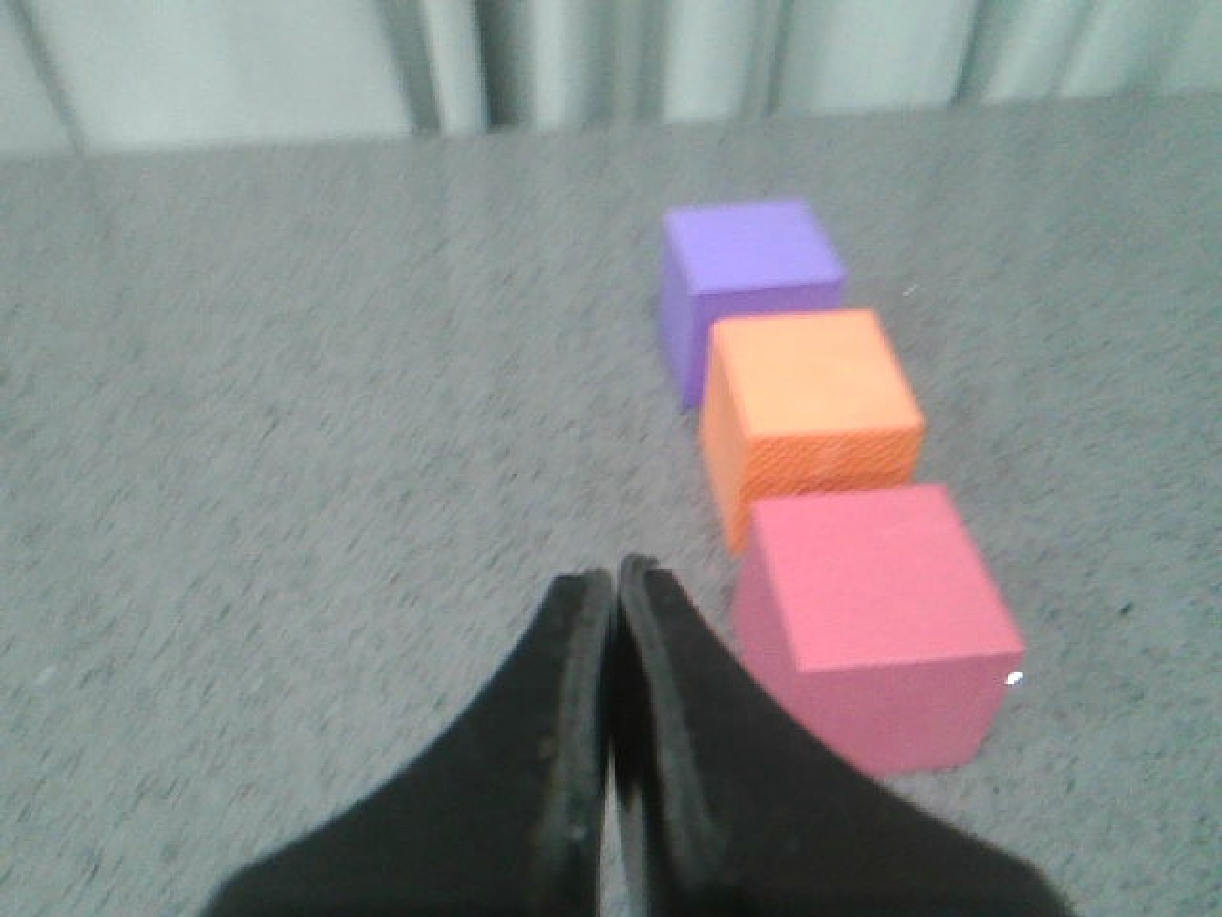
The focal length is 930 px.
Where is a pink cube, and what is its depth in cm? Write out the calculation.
Position in the image: (871, 619)
Endpoints: (863, 492), (893, 771)
Size in the image = √((893 - 863)² + (771 - 492)²) = 281 px
True size ≈ 8.0 cm
Depth = focal length × true size / size in the image = 930 × 8.0 / 281 = 26.5 cm
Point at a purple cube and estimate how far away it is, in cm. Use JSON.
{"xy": [760, 256], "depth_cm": 37.6}
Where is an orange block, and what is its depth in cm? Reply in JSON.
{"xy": [812, 409], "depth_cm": 30.6}
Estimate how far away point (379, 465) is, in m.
0.37
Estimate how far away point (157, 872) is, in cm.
25.4
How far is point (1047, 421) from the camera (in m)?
0.39
